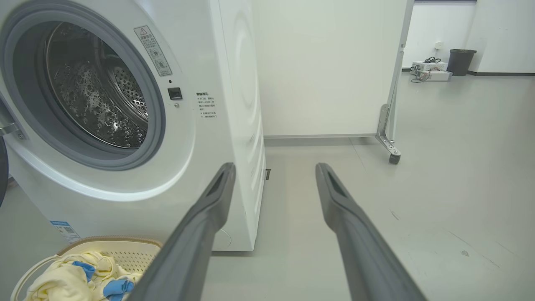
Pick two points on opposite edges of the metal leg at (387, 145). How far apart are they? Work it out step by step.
Real size ≈ 25.3 cm
Endpoints: (380, 112), (392, 163)
Size in the image = √((392 − 380)² + (163 − 112)²) = 52 px
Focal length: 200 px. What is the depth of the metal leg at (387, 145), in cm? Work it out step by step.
Distance = focal length × real size ÷ size in the image = 200 × 25.3 ÷ 52 = 97.3 cm
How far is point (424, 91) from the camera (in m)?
1.926
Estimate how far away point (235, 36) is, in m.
0.423
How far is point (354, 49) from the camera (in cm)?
83.0
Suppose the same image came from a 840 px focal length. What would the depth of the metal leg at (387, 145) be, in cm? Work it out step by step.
Distance = focal length × real size ÷ size in the image = 840 × 25.3 ÷ 52 = 408.7 cm
